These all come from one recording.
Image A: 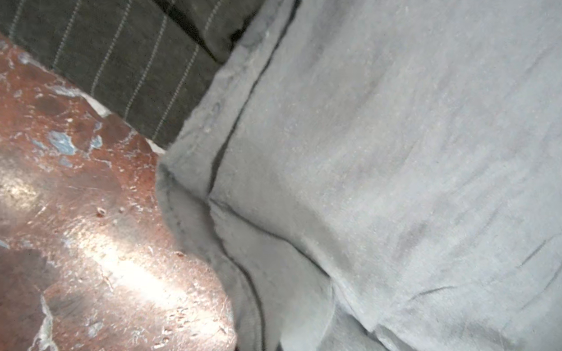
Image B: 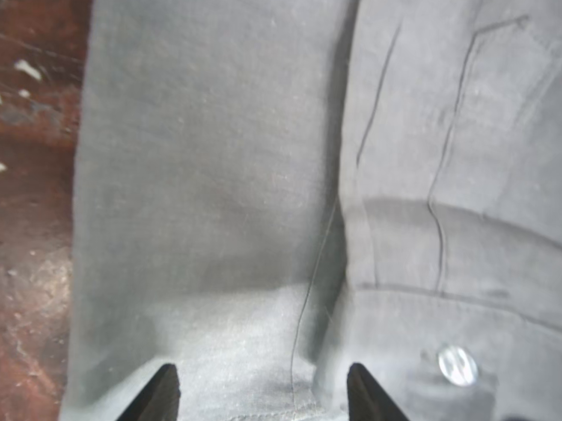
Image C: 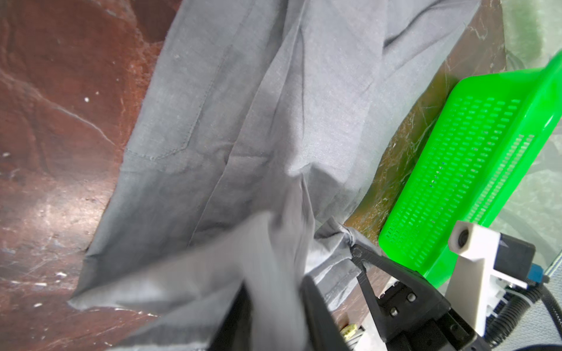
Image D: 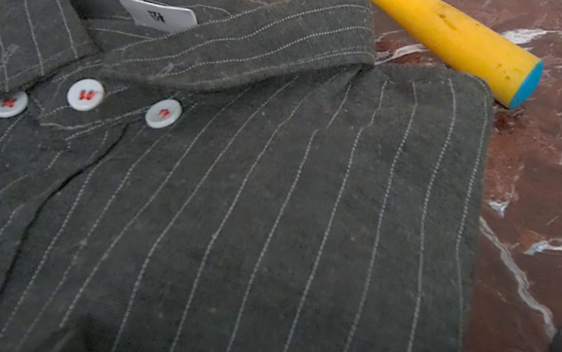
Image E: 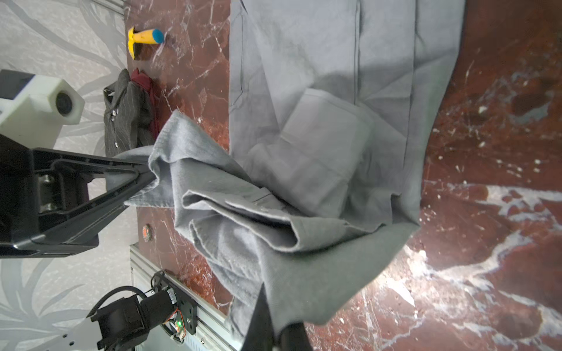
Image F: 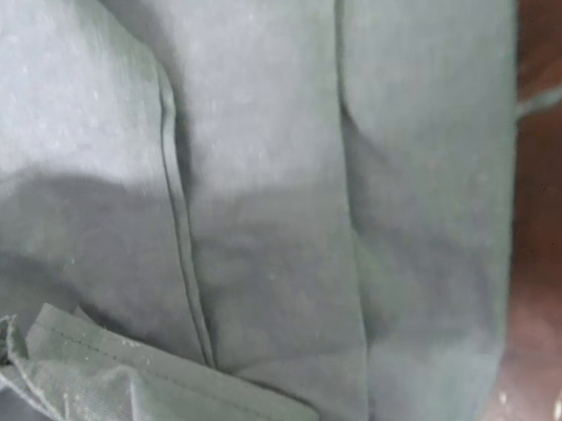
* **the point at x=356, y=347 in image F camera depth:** 0.12 m
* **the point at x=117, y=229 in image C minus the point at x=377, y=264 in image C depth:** -0.07 m
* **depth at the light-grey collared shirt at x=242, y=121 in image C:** 0.15 m
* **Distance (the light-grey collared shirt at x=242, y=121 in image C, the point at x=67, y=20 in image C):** 0.10 m
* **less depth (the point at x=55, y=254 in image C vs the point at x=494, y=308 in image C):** the point at x=55, y=254 in image C
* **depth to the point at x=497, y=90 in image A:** 0.17 m
